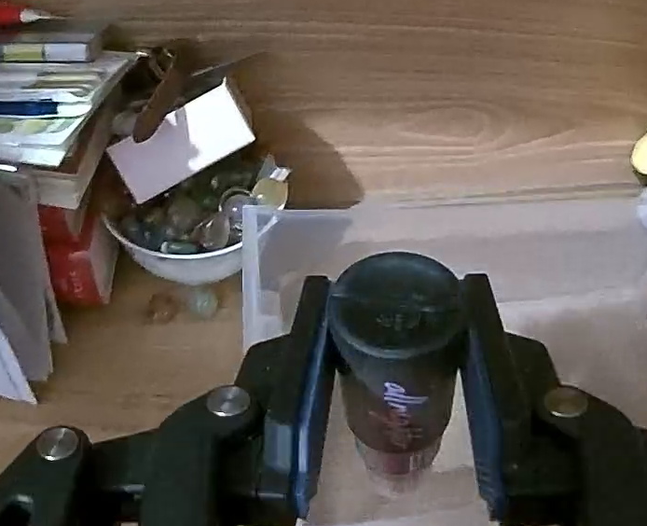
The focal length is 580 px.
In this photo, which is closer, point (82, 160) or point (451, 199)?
point (82, 160)

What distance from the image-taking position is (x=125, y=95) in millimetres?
297

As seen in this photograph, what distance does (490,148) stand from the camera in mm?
394

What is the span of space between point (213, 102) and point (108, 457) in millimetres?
221

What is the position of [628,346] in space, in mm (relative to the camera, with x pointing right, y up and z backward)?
(186, -59, -318)

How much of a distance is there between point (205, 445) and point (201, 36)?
29.0cm

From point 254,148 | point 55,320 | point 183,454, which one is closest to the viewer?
point 183,454

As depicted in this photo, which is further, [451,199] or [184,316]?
[451,199]

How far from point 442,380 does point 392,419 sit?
0.02 metres

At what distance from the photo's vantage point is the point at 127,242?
290 mm

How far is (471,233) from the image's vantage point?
297 mm

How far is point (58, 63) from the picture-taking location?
25.5cm

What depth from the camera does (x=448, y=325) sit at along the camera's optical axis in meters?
0.10

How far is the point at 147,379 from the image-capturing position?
0.29 meters

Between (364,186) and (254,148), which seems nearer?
(254,148)

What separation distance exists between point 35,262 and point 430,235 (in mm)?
202

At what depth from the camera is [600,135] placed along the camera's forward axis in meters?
0.40

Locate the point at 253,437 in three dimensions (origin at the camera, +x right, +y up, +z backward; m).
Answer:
(-0.011, -0.027, -0.083)

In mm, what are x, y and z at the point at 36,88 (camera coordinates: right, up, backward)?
(-130, 71, -225)

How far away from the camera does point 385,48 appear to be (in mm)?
333

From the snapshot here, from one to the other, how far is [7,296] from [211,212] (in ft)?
0.38

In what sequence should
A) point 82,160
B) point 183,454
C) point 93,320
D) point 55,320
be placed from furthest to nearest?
point 93,320
point 55,320
point 82,160
point 183,454

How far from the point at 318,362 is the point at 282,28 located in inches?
10.63
